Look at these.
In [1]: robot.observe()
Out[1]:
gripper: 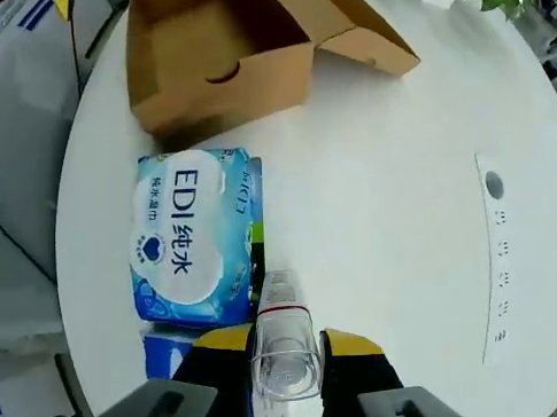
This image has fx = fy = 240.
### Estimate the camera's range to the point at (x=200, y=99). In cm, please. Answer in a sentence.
The point at (x=200, y=99) lies at roughly 17.4 centimeters from the camera.

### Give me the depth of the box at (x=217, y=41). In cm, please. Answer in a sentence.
From where the picture was taken, the box at (x=217, y=41) is about 26.2 centimeters away.

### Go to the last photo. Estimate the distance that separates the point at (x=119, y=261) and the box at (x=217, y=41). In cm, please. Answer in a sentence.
The distance separating the point at (x=119, y=261) and the box at (x=217, y=41) is roughly 29.9 centimeters.

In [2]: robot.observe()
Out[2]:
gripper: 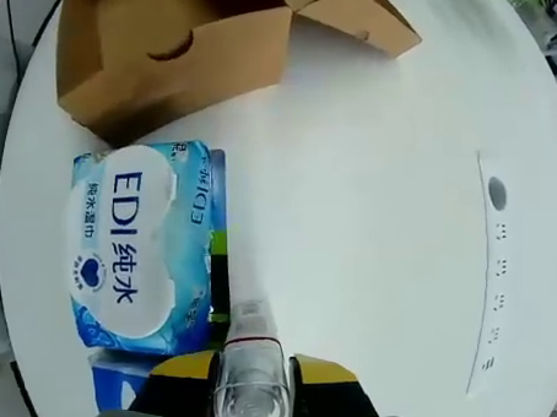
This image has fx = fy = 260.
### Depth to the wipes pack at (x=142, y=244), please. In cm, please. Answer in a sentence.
The camera sees the wipes pack at (x=142, y=244) at a depth of 12.2 centimeters.

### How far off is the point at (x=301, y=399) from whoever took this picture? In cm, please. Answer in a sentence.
In this image, the depth of the point at (x=301, y=399) is roughly 6.7 centimeters.

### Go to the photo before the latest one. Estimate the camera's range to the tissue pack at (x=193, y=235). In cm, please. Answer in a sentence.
The tissue pack at (x=193, y=235) appears at a camera distance of 15.5 centimeters.

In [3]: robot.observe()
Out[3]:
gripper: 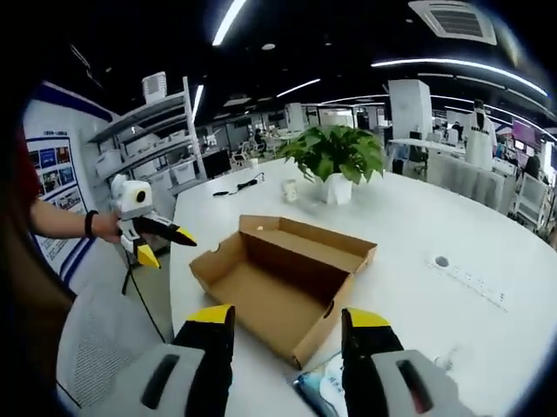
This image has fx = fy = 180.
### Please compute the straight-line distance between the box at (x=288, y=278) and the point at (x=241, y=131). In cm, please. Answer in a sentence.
The point at (x=241, y=131) lies at a distance from the box at (x=288, y=278) of about 668.6 centimeters.

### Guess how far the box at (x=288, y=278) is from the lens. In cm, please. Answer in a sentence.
The box at (x=288, y=278) has a depth from the camera of 38.8 centimeters.

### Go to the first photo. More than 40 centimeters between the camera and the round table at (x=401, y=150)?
No.

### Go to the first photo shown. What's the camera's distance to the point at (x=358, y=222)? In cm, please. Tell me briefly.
The camera depth at the point at (x=358, y=222) is 22.2 centimeters.

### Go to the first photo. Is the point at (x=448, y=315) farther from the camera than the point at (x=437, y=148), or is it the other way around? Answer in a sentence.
Of the point at (x=448, y=315) and the point at (x=437, y=148), the camera is farther from the point at (x=437, y=148).

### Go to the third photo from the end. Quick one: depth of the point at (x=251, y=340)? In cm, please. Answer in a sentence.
The distance between the lens and the point at (x=251, y=340) is 8.9 centimeters.

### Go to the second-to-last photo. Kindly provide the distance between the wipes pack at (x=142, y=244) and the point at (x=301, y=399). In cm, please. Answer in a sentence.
The straight-line distance between the wipes pack at (x=142, y=244) and the point at (x=301, y=399) is 10.6 centimeters.

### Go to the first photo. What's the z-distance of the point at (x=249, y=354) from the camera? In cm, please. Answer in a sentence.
Judging by eye, the point at (x=249, y=354) is 7.7 centimeters from the camera.

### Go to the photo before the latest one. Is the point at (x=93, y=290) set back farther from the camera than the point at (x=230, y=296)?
No.

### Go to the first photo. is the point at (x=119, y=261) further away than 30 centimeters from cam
No.

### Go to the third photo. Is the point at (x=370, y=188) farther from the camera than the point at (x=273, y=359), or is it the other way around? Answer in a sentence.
For the point at (x=370, y=188) versus the point at (x=273, y=359), the deeper object is the point at (x=370, y=188).

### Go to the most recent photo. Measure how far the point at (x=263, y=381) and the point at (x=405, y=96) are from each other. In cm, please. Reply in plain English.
Straight-line distance, the point at (x=263, y=381) to the point at (x=405, y=96): 614.4 centimeters.

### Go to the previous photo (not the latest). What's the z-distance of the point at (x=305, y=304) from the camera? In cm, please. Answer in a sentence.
The z-distance from the camera to the point at (x=305, y=304) is 19.1 centimeters.

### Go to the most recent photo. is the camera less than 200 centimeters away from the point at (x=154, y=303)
Yes.

